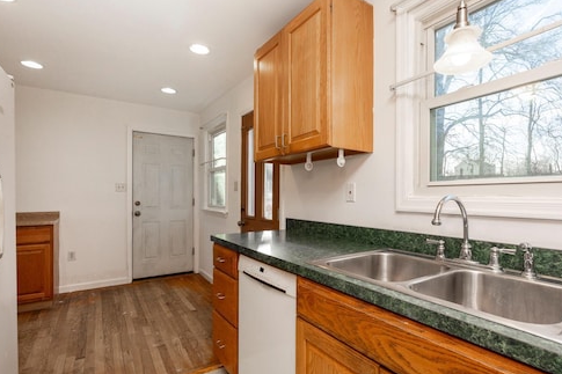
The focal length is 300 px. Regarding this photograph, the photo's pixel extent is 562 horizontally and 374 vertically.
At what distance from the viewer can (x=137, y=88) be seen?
140 inches

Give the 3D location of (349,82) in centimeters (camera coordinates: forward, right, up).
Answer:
(160, 38, 56)

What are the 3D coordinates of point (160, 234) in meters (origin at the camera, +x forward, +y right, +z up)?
(4.23, -1.65, -0.67)

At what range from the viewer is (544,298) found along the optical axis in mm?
888

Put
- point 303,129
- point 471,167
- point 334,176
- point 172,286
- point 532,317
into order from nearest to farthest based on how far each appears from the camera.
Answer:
1. point 532,317
2. point 471,167
3. point 303,129
4. point 334,176
5. point 172,286

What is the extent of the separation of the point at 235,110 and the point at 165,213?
1.88 metres

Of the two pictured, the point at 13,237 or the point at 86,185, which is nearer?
the point at 13,237

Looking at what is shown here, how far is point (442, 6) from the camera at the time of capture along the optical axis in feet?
4.63

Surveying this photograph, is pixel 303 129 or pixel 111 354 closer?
pixel 303 129

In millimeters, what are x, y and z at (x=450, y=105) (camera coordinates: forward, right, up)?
(1406, 826, 392)

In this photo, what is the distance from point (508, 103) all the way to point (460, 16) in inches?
18.9

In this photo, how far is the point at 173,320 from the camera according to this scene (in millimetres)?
2769

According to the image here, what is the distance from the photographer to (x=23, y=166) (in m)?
3.54

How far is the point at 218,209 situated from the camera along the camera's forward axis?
3812mm

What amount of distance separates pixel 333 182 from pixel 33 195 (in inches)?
139

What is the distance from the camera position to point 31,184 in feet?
11.7

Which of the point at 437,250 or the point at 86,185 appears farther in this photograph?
the point at 86,185

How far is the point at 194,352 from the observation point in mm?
2183

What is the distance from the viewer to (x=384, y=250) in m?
1.46

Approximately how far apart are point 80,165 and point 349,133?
3.57m

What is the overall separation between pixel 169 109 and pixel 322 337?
159 inches

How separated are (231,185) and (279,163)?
118cm

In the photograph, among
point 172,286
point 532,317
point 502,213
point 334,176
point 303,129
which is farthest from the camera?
point 172,286
